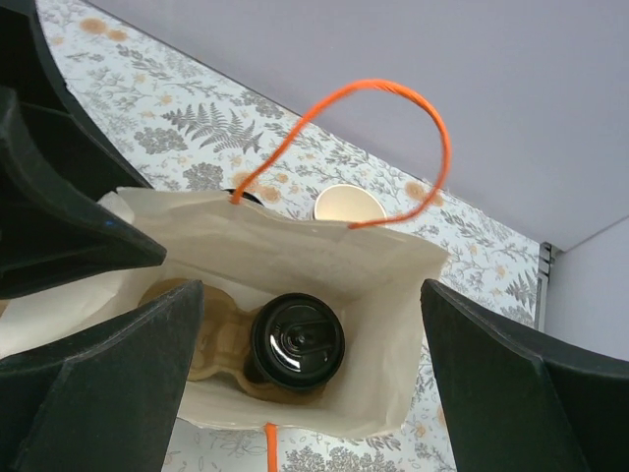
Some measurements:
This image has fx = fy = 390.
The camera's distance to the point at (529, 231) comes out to 69.8 cm.
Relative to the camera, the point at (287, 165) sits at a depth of 61.6 cm.
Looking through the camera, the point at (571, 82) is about 49.5 cm away.
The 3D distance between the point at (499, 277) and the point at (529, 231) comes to 13.5 cm.
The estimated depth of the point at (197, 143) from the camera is 58.7 cm.
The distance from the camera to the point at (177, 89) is 62.8 cm.
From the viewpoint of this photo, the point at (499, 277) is 63.0 cm away.
